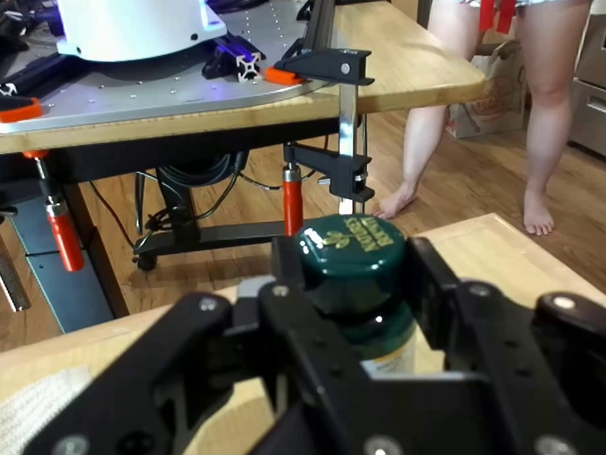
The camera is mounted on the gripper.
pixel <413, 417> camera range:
8.5 cm
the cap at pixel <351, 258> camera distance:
15.7 cm
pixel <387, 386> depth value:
8.6 cm
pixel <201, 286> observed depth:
159.5 cm
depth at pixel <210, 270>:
166.1 cm
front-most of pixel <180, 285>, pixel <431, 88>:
pixel <431, 88>
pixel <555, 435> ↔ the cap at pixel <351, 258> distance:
8.8 cm
